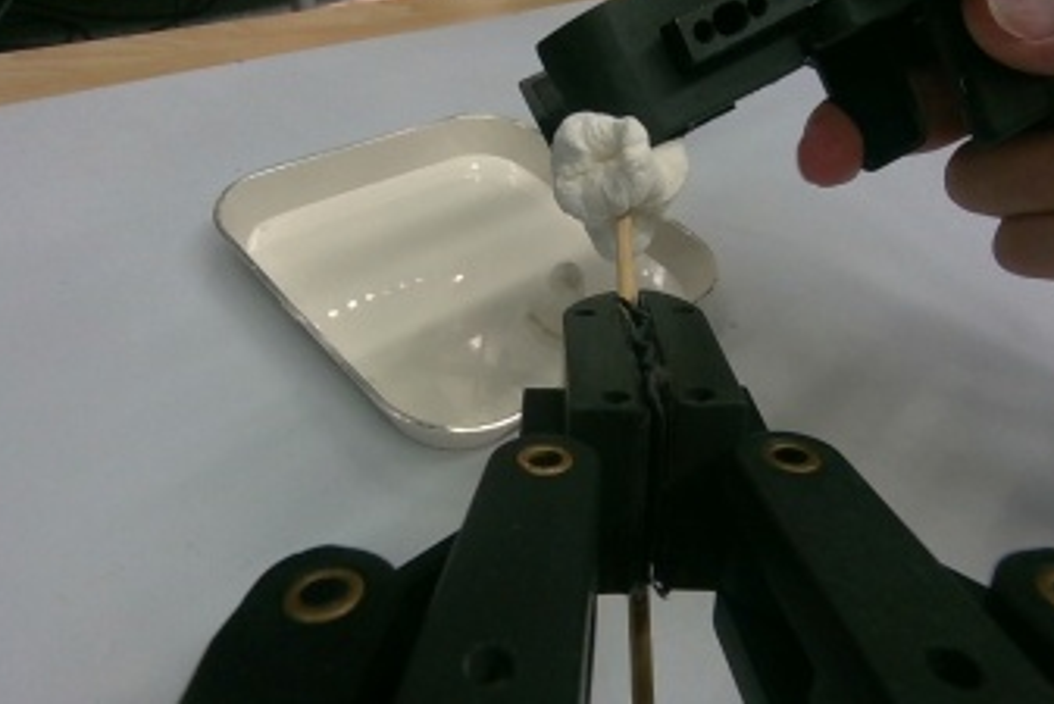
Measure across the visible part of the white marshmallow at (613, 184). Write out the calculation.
Real span ~ 1.9 cm
Edge pixels: (552, 154), (664, 210)
Span in the image = sqrt((664 - 552)**2 + (210 - 154)**2) = 125 px
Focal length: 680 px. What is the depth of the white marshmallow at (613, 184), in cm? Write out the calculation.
Distance from the camera = focal length * real span / span in the image = 680 * 1.9 / 125 = 10.3 cm
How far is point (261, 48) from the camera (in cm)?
41.7
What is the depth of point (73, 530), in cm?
17.3
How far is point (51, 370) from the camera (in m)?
0.21
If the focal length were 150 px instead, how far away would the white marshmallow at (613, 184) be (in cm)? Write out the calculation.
Distance from the camera = focal length * real span / span in the image = 150 * 1.9 / 125 = 2.3 cm
